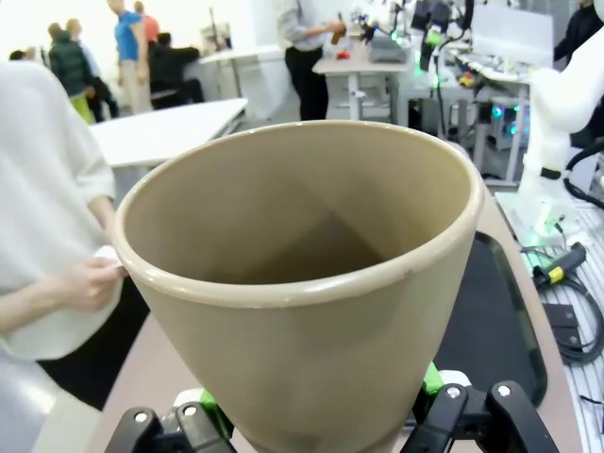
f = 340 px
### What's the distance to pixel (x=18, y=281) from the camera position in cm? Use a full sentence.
The image puts pixel (x=18, y=281) at a depth of 41.3 cm.

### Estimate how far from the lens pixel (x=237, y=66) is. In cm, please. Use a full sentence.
The range from the camera to pixel (x=237, y=66) is 359.1 cm.

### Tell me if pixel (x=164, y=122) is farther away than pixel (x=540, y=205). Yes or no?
Yes.

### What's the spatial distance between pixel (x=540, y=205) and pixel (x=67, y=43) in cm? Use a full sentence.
Measured in 3D, the distance from pixel (x=540, y=205) to pixel (x=67, y=43) is 376.9 cm.

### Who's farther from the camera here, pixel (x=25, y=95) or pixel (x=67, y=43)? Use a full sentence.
Ranking pixel (x=25, y=95) and pixel (x=67, y=43) by depth, the farther comes out as pixel (x=67, y=43).

